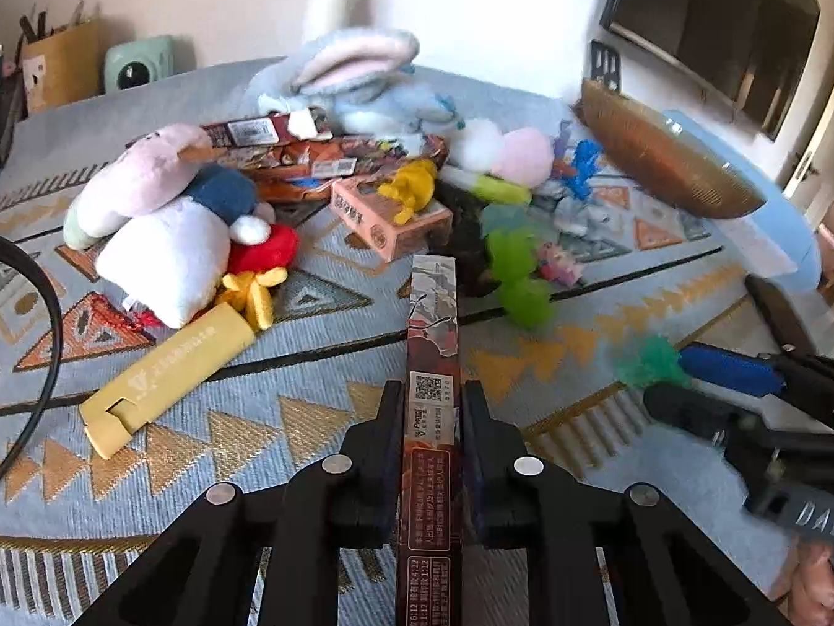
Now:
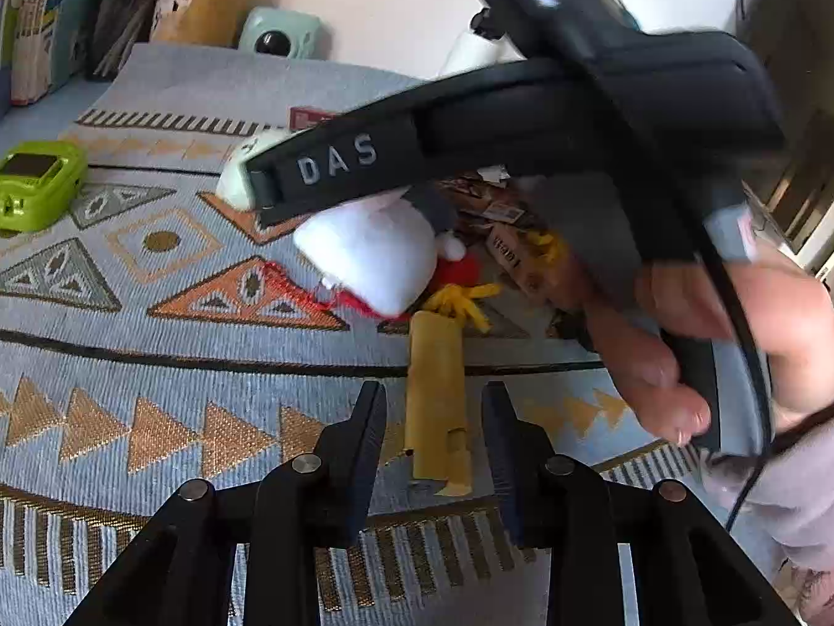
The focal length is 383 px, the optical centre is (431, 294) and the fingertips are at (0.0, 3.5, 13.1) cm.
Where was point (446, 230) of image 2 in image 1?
[242, 214]
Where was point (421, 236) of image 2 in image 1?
[203, 230]
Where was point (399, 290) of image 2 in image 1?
[182, 294]
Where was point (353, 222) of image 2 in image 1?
[138, 237]
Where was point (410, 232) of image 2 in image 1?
[191, 230]
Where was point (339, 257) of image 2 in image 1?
[131, 276]
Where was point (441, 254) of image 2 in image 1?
[237, 242]
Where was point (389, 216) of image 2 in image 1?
[167, 220]
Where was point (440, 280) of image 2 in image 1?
[233, 271]
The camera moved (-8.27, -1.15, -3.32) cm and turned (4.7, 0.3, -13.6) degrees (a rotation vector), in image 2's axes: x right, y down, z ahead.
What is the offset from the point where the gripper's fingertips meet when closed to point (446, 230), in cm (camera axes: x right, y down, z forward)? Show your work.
Match in image 1: (242, 214)
Lens distortion: too large to triangulate
Estimated depth ≈ 18.7 cm
Right of the camera = (x - centre x) · depth / focal length = (446 - 431) · 18.7 / 383 = 0.7 cm
Down from the camera = (y - centre y) · depth / focal length = (230 - 294) · 18.7 / 383 = -3.1 cm
From the fingertips = (right, down, depth) - fingertips = (0.7, -3.1, 18.7) - (0.0, 3.5, 13.1) = (0.7, -6.6, 5.6) cm
Would closing now pinch that exact spot? no
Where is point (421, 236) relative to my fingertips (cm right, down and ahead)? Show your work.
Match in image 1: (203, 230)
Lens distortion: too large to triangulate
Estimated depth ≈ 16.7 cm
Right of the camera = (x - centre x) · depth / focal length = (421 - 431) · 16.7 / 383 = -0.4 cm
Down from the camera = (y - centre y) · depth / focal length = (236 - 294) · 16.7 / 383 = -2.5 cm
From the fingertips = (right, down, depth) - fingertips = (-0.4, -2.5, 16.7) - (0.0, 3.5, 13.1) = (-0.4, -6.0, 3.6) cm
Would closing now pinch that exact spot? no
